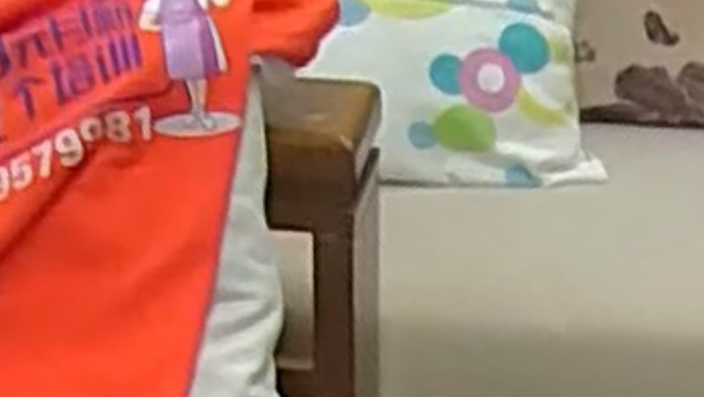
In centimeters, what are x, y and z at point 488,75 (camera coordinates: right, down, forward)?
(13.2, -11.8, 134.3)

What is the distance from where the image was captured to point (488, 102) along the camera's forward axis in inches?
52.88

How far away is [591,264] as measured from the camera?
1369mm

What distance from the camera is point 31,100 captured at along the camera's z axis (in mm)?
823

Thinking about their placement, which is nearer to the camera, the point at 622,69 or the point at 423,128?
the point at 423,128

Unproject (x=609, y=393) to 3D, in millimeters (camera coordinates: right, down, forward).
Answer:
(204, 155, 1086)

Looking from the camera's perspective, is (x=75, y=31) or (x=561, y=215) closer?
(x=75, y=31)

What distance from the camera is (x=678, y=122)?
5.010 ft

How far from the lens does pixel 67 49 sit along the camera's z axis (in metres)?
0.84

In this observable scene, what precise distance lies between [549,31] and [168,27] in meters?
0.63

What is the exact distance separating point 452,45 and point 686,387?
43.3 centimetres

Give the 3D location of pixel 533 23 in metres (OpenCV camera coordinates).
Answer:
(0.178, -0.171, 1.362)

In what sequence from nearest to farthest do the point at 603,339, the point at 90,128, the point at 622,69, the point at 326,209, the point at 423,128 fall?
the point at 90,128 < the point at 326,209 < the point at 603,339 < the point at 423,128 < the point at 622,69

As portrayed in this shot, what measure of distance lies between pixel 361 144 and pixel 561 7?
0.50 metres

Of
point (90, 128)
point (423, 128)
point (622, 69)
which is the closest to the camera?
point (90, 128)

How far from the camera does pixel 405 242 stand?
1.35m

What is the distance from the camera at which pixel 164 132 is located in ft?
2.72

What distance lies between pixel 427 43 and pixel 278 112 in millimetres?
452

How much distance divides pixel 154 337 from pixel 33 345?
7.0 centimetres

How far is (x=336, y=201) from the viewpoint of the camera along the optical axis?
89.7cm

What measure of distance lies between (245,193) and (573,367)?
359 millimetres

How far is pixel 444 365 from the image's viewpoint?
3.619 ft
